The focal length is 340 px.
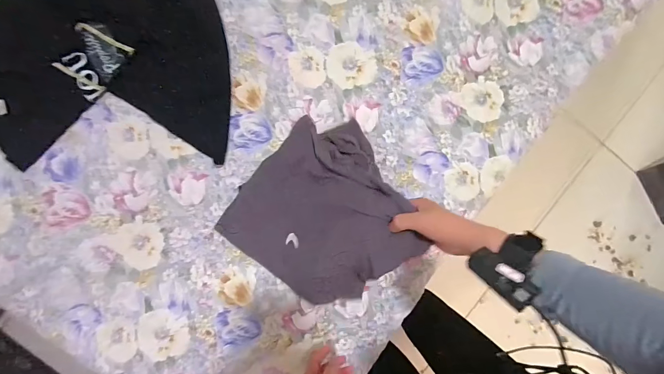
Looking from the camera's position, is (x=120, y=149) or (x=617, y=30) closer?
(x=120, y=149)

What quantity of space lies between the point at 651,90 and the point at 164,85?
1.799 m

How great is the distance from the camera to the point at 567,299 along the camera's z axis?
33.8cm

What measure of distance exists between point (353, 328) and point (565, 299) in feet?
1.338

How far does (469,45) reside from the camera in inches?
27.03

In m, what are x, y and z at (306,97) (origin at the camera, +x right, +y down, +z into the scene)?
(-0.049, -0.175, 0.659)

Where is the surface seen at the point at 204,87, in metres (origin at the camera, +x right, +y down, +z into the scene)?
(-0.246, -0.193, 0.653)

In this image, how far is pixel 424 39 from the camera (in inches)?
26.47

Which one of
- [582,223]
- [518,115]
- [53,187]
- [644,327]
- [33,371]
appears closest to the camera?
[644,327]

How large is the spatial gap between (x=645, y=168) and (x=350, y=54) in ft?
5.023

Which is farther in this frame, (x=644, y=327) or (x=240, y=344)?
(x=240, y=344)

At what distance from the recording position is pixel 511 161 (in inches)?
27.80

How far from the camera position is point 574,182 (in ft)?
4.140

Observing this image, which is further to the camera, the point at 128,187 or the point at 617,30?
the point at 617,30

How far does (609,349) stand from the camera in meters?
0.309

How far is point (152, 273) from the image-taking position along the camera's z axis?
2.065 feet

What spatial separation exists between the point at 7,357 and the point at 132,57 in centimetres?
100.1

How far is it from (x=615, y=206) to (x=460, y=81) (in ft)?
3.484

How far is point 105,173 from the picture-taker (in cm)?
63.3

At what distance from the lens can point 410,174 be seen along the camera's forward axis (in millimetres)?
685

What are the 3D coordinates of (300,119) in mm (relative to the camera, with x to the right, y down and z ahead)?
(-60, -130, 647)

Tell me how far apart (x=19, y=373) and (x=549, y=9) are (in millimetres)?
1669

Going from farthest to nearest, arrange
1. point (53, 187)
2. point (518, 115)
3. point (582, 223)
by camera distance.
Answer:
point (582, 223), point (518, 115), point (53, 187)
